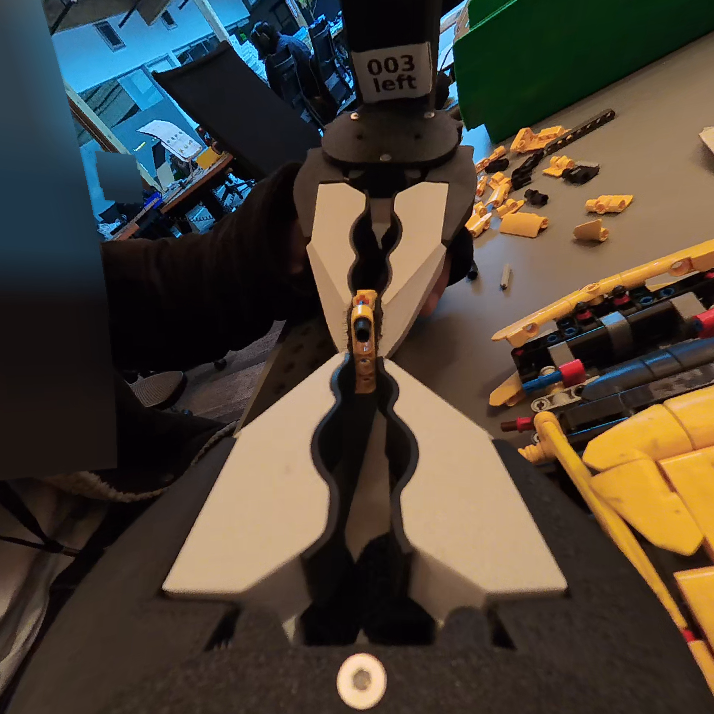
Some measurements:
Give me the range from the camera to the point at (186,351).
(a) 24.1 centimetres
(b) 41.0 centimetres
b
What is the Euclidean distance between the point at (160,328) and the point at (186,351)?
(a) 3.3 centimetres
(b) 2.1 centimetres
a
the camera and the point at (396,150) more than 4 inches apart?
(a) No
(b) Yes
b
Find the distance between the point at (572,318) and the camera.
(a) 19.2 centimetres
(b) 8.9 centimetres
a
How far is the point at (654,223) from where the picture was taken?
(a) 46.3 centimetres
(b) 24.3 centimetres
b
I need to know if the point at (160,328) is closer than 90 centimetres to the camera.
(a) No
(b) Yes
b
